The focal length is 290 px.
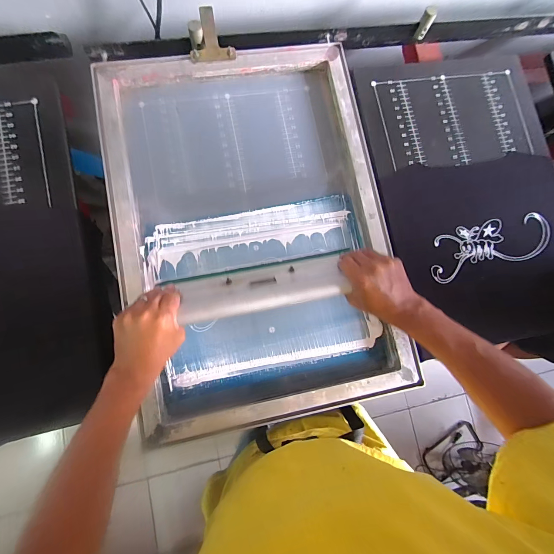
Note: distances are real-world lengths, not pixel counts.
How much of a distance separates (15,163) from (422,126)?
30.67 inches

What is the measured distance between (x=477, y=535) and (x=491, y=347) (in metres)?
0.23

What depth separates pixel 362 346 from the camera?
1.670 ft

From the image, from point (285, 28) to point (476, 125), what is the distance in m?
0.47

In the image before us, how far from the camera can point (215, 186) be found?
0.52 m

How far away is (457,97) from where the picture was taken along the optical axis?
67.2 centimetres

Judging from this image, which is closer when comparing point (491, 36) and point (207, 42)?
point (207, 42)

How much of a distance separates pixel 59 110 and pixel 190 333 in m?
0.47

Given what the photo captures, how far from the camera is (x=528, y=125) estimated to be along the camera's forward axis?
0.60m

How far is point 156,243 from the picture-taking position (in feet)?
1.64

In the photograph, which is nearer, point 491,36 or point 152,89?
point 152,89

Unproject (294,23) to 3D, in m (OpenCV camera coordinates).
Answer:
(0.037, -0.544, 0.612)

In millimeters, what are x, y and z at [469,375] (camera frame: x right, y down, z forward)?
(244, 125, 362)

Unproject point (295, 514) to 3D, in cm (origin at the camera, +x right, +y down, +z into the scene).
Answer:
(1.7, 22.1, 26.6)

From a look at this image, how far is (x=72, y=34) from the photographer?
571 millimetres

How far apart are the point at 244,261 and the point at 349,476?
341 mm

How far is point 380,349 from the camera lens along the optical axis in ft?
1.68

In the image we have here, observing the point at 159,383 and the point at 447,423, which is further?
the point at 447,423

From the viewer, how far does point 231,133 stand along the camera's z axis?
0.54 meters

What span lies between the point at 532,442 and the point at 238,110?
645 mm

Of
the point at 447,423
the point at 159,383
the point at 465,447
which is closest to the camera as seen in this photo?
the point at 159,383

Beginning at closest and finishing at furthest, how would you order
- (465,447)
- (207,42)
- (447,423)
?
1. (207,42)
2. (465,447)
3. (447,423)

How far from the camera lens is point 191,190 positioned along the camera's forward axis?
0.52 meters
